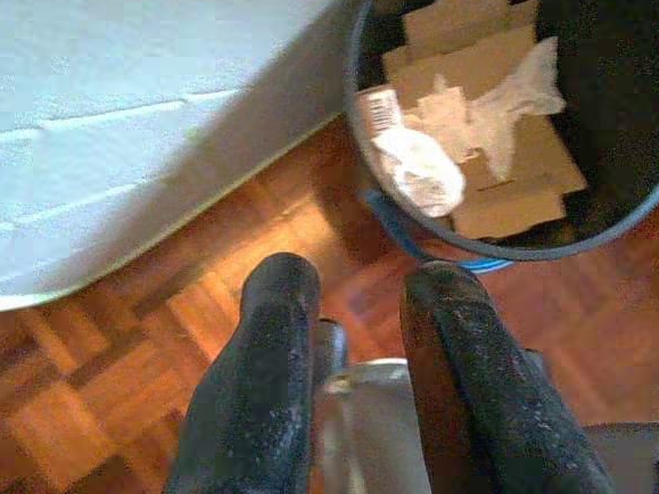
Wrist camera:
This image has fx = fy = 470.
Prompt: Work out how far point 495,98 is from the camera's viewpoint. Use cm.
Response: 49.5 cm.

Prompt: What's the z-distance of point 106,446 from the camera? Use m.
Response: 0.626 m.

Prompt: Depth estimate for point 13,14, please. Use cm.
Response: 18.9 cm.

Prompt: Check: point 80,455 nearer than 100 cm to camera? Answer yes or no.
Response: Yes.

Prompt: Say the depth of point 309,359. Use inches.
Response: 2.7 in.

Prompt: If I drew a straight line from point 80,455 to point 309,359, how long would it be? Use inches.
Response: 28.0 in.

